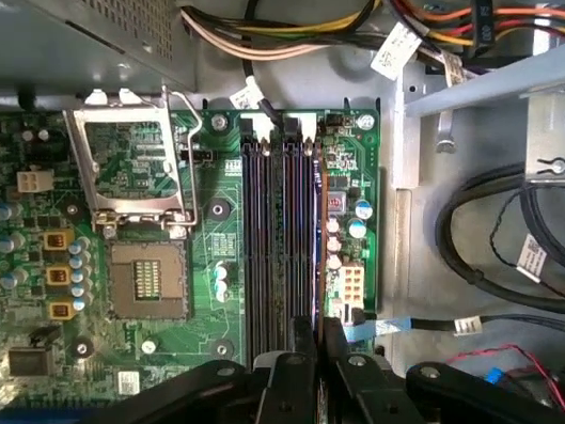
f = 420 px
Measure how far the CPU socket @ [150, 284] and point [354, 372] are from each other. 13.9 centimetres
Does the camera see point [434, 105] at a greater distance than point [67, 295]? No
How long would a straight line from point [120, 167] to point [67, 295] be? 7.2 centimetres
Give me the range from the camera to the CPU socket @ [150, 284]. 22.0 centimetres
